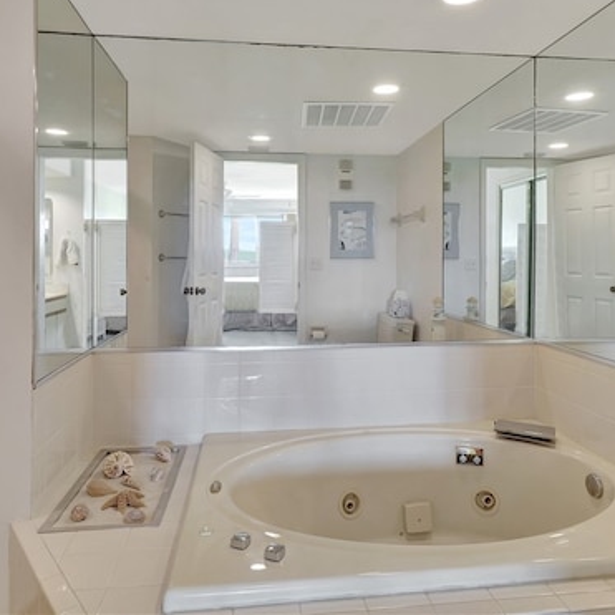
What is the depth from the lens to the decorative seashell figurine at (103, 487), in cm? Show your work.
Edge pixels: (85, 489), (117, 489)
True span parallel to the image plane ≈ 10.0 cm
Span in the image = 117 - 85 = 32 px
Focal length ≈ 480 px
Distance = focal length * true span / span in the image = 480 * 10.0 / 32 = 150.0 cm
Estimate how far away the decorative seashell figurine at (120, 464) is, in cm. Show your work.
Edge pixels: (101, 464), (134, 464)
True span parallel to the image plane ≈ 11.4 cm
Span in the image = 134 - 101 = 33 px
Distance = focal length * true span / span in the image = 480 * 11.4 / 33 = 165.8 cm
